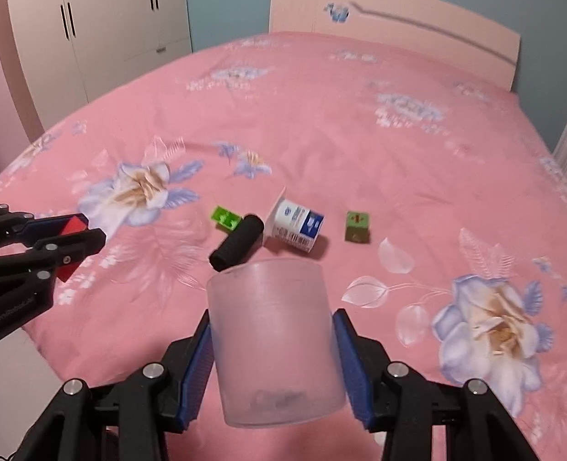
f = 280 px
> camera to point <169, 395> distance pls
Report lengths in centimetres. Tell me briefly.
Along the camera's viewing axis, point <169, 395> is 6.3 cm out.
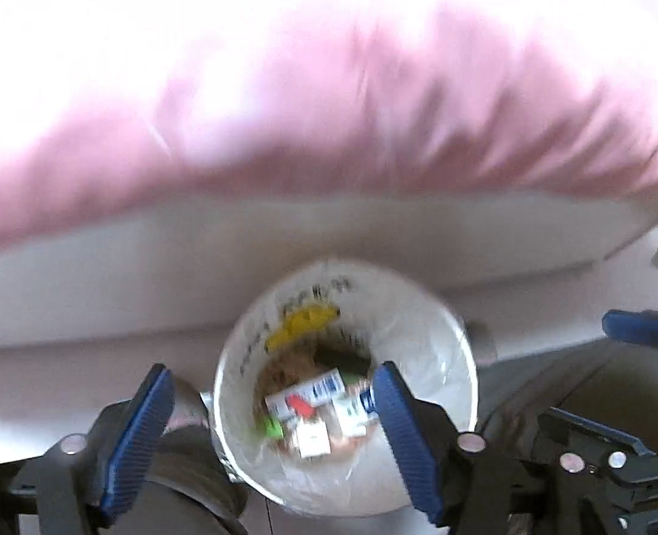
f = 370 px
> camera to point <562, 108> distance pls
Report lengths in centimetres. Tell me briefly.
Along the camera's viewing axis, point <562, 108> is 14.8 cm out.
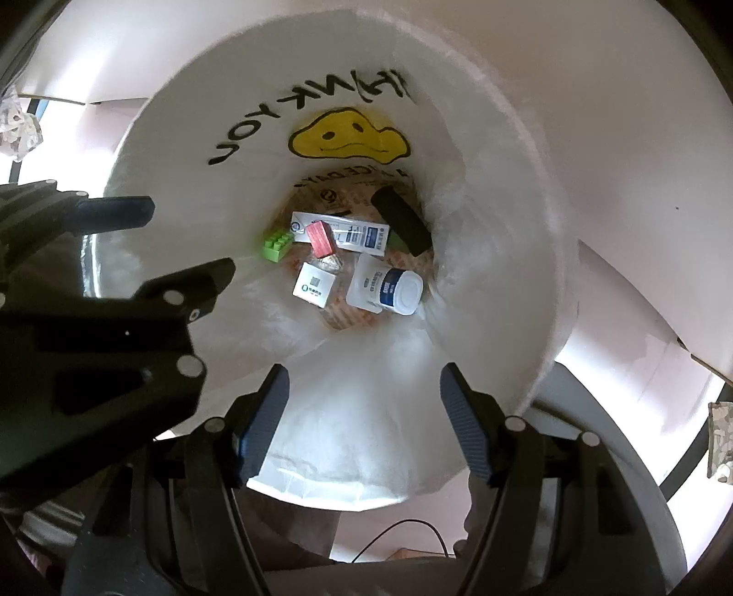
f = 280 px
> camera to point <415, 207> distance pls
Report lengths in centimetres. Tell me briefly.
Along the camera's viewing axis, point <415, 207> is 29.1 cm out.
